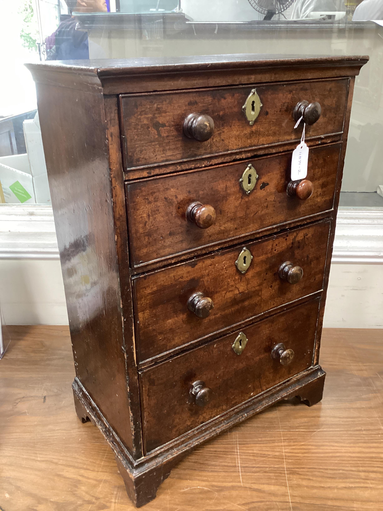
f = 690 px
Q: Estimate the white paper price tag at (300, 162)'s real width, not how big it looks in the image.
A: 0.020 m
Q: Need to know how long the white paper price tag at (300, 162) is before moving on.
A: 0.048 m
Q: What depth does the camera see the bottom drawer at (223, 374) at?
A: 0.921 m
Q: Report the longest visible dimension of the moulded chest top at (189, 71).
A: 0.365 m
